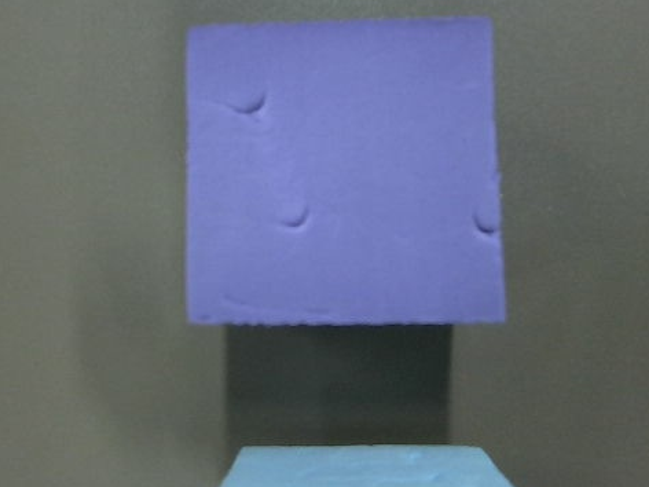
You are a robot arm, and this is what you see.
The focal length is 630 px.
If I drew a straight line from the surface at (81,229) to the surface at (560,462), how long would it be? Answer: ~152 millimeters
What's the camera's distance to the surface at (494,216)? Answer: ~123 millimeters
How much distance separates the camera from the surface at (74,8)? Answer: ~189 millimeters
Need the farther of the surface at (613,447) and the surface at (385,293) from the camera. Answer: The surface at (613,447)
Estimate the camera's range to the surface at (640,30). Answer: ~181 millimeters
